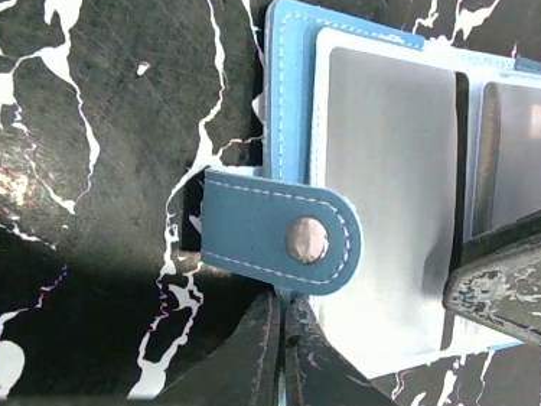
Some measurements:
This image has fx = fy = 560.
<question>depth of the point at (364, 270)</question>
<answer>6.1 in</answer>
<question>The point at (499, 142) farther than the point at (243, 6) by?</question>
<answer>1.9 in</answer>
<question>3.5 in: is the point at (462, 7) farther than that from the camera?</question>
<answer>yes</answer>
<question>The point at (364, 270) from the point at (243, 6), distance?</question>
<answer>3.0 in</answer>
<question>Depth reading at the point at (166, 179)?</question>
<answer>5.2 in</answer>
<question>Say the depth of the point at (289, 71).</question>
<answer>5.5 in</answer>
